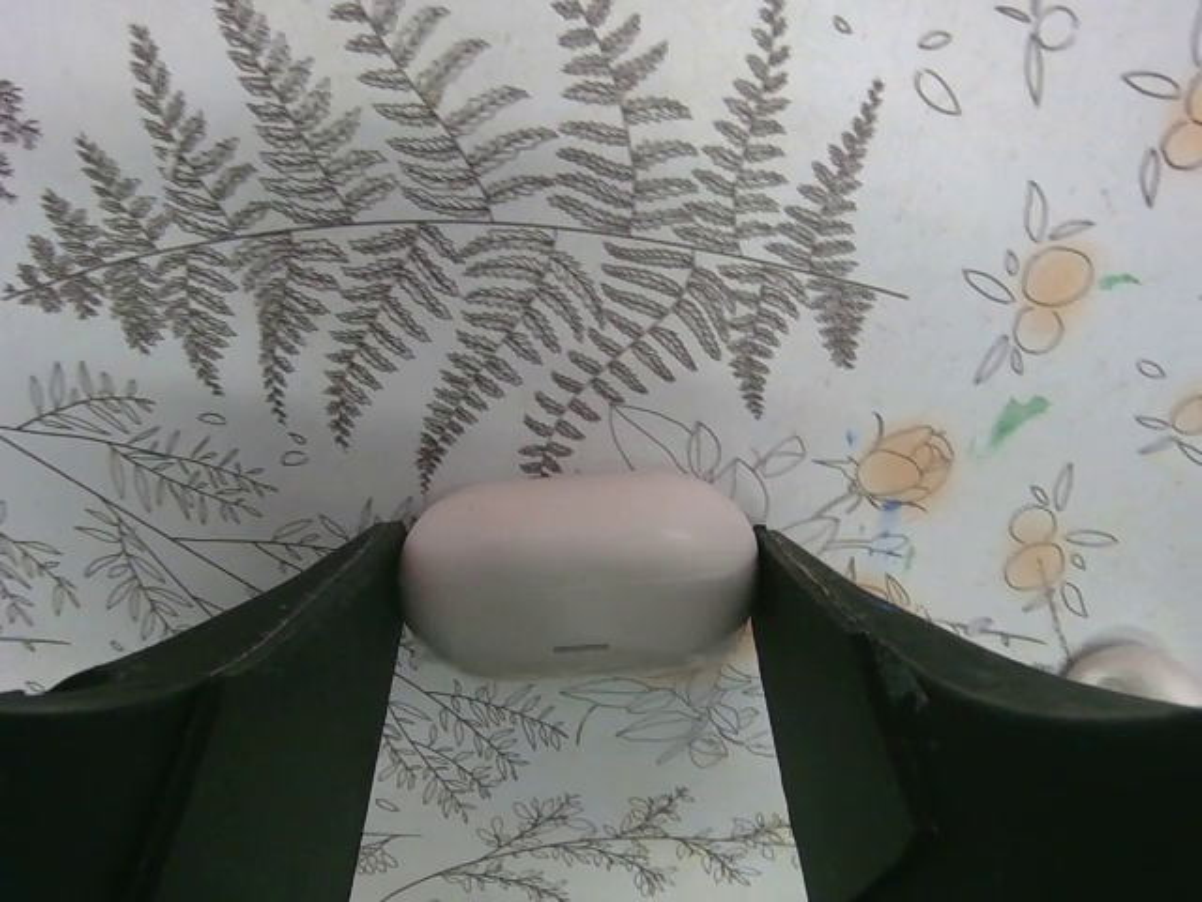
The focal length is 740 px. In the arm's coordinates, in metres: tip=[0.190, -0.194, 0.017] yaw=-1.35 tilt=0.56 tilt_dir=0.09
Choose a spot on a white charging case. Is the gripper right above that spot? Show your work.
White charging case: pixel (624, 572)
Spot straight below the gripper: (579, 546)
Gap right in the image: about 0.005 m
Gap up in the image: about 0.006 m (measured parallel to the ground, though from here the point appears below the landing spot)
Image right, in the arm's axes = (cos(yaw), sin(yaw)) = (cos(-1.35), sin(-1.35)) = (0.219, -0.976)
Image up, in the arm's axes = (-sin(yaw), cos(yaw)) = (0.976, 0.219)
Move = gap right * image right + gap up * image up = 0.005 * (0.219, -0.976) + 0.006 * (0.976, 0.219) = (0.007, -0.004) m
New position = tip + move = (0.190, -0.194) + (0.007, -0.004) = (0.197, -0.198) m
Length of the move = sqrt(0.007^2 + (-0.004)^2) = 0.008 m
Lined up (within 0.02 m)? 0.008 < 0.02, so yes
